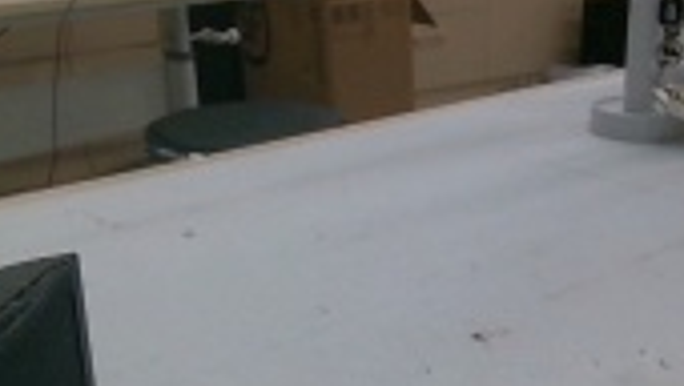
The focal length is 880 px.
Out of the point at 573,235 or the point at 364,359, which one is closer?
the point at 364,359

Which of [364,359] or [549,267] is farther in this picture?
[549,267]

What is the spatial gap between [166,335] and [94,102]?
179.9 centimetres

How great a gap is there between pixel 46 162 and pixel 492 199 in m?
1.72

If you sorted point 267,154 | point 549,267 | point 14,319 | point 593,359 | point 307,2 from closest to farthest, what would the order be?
point 14,319 < point 593,359 < point 549,267 < point 267,154 < point 307,2

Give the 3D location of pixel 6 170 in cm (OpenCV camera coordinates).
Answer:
(-70.9, -4.4, 193.6)

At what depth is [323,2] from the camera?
88.60 inches

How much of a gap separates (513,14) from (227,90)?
1200 mm

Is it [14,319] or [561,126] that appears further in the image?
[561,126]

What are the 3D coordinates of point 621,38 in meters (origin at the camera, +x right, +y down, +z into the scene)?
(1.007, -0.555, 3.093)

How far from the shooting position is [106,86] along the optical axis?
201.6cm

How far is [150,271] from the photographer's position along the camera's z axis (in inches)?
13.70

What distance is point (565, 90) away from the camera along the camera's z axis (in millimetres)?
632

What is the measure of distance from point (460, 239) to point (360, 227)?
0.04m

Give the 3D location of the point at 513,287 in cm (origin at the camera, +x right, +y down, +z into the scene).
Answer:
(6.4, 3.5, 31.8)

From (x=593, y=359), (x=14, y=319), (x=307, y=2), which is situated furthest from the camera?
(x=307, y=2)

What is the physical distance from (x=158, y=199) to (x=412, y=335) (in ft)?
0.63

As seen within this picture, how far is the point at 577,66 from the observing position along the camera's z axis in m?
3.41

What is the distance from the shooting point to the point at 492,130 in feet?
1.75

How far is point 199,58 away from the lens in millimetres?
2410

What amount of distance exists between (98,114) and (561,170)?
5.596 ft

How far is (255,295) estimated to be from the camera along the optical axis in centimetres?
32.2

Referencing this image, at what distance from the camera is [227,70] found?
2508 mm
